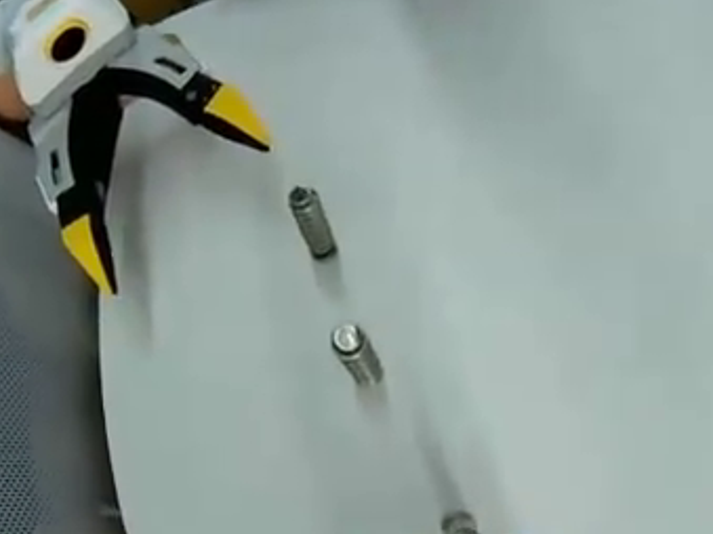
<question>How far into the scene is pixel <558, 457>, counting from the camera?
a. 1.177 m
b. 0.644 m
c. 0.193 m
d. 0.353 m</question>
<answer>c</answer>
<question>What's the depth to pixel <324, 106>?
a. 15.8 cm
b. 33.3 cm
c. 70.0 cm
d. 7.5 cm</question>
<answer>b</answer>
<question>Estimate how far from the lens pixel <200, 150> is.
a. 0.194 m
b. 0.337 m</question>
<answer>b</answer>
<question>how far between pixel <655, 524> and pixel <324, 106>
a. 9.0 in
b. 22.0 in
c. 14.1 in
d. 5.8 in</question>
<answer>c</answer>
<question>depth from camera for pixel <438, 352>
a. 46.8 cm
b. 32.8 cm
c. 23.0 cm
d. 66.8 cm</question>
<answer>c</answer>
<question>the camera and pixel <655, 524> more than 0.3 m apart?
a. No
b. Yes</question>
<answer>a</answer>
